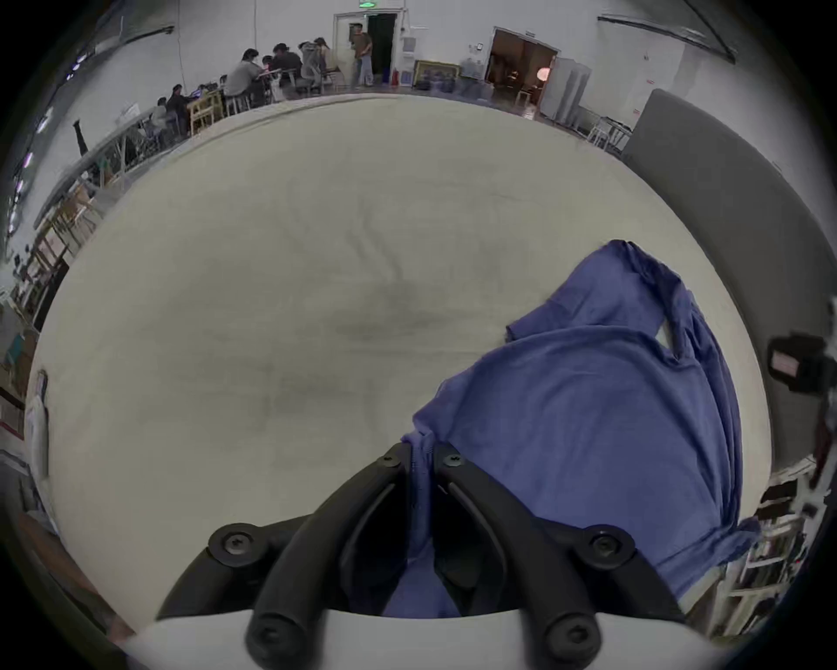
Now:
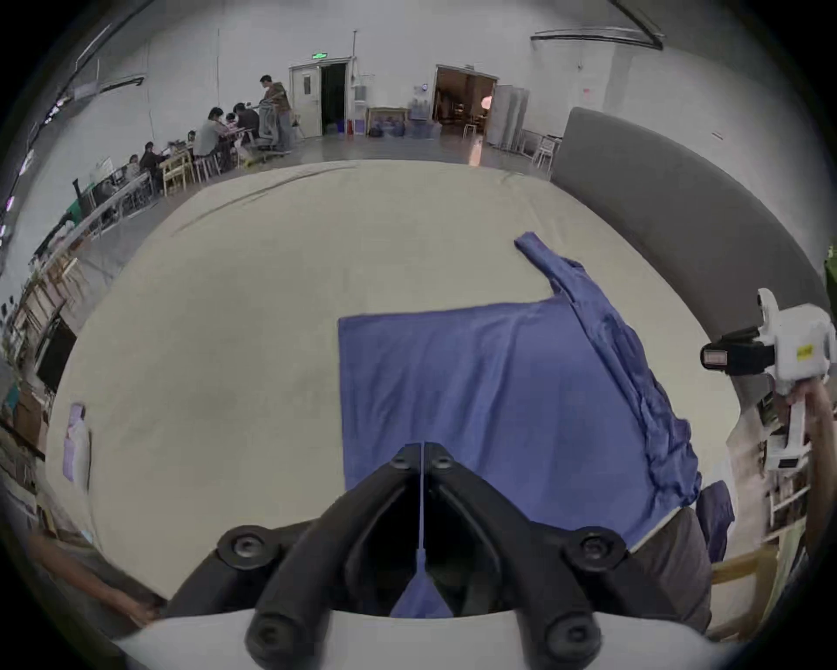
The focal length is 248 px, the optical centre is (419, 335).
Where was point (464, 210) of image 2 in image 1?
[541, 160]
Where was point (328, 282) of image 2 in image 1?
[342, 216]
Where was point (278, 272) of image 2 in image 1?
[270, 199]
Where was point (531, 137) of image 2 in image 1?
[587, 115]
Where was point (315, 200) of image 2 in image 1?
[346, 122]
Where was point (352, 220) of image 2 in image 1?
[391, 143]
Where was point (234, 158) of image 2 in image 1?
[268, 100]
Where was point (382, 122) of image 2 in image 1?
[431, 76]
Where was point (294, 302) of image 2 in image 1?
[281, 244]
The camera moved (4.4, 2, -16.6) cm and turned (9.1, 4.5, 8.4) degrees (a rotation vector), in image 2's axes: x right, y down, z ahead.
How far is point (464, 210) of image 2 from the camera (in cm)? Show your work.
In image 1: (541, 160)
Lens distortion: too large to triangulate
Depth ≈ 64.6 cm
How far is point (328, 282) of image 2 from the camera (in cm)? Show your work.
In image 1: (342, 216)
Lens distortion: too large to triangulate
Depth ≈ 40.3 cm
